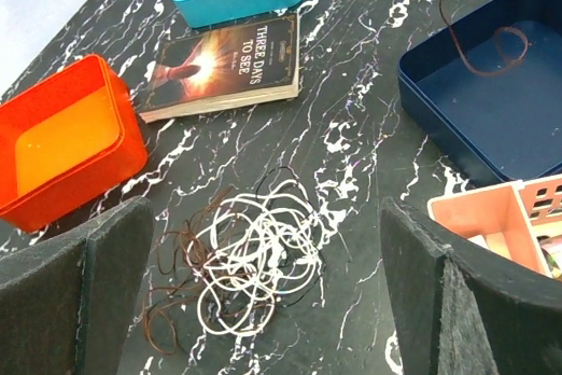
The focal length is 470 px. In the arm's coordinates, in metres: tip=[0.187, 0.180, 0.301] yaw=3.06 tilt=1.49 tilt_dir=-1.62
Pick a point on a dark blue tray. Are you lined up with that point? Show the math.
Dark blue tray: pixel (538, 121)
Spot straight below the gripper: (387, 368)
Gap right in the image: about 0.176 m
Gap up in the image: about 0.210 m
Image right, in the arm's axes = (cos(yaw), sin(yaw)) = (cos(3.06), sin(3.06)) = (-0.997, 0.082)
Image up, in the arm's axes = (-sin(yaw), cos(yaw)) = (-0.082, -0.997)
Move = gap right * image right + gap up * image up = 0.176 * (-0.997, 0.082) + 0.210 * (-0.082, -0.997) = (-0.193, -0.195) m
New position = tip + move = (0.187, 0.180) + (-0.193, -0.195) = (-0.006, -0.015) m
Distance to move = sqrt((-0.193)^2 + (-0.195)^2) = 0.274 m
Lined up (within 0.02 m)? 0.274 >= 0.02, so no
